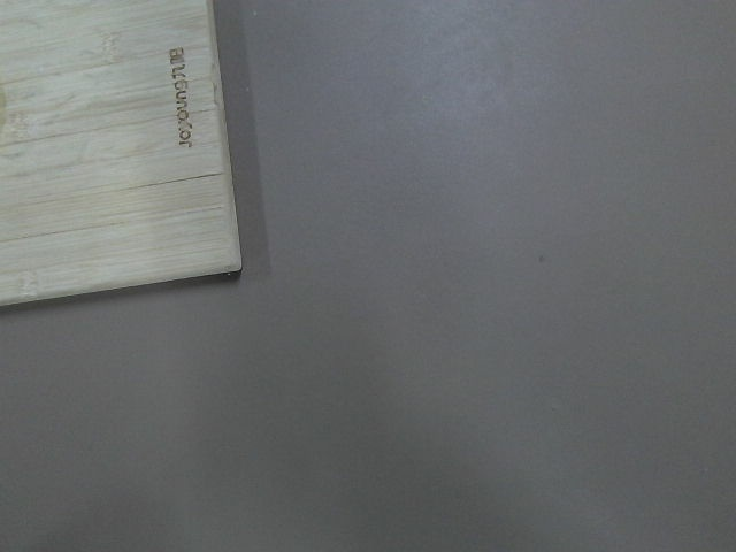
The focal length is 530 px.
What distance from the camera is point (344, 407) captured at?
0.352 m

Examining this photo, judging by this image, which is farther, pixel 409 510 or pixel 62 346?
pixel 62 346

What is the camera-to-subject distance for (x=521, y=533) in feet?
1.103

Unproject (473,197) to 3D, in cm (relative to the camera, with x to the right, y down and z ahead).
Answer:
(6.9, -5.1, 35.4)

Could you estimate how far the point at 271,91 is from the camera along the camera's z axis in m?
0.372

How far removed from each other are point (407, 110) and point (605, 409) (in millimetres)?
234

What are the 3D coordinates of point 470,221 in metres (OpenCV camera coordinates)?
(0.067, -0.035, 0.353)

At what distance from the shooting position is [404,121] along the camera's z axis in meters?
0.362

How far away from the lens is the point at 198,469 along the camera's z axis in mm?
359

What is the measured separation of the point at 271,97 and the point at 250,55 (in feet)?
0.114

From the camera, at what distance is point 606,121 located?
349mm

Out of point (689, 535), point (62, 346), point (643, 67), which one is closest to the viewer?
point (689, 535)

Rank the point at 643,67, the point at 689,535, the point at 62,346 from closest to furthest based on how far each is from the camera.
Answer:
1. the point at 689,535
2. the point at 643,67
3. the point at 62,346

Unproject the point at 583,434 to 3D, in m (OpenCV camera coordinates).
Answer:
(0.136, 0.101, 0.337)

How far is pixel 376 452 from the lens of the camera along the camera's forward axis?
34.8 centimetres

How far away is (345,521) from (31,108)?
35.6 cm

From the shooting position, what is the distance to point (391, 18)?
1.207 feet

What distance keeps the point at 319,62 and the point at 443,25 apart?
89 millimetres

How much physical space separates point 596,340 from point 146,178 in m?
0.315

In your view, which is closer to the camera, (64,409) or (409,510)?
(409,510)

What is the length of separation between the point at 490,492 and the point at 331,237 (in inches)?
7.69

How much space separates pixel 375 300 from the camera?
1.166ft
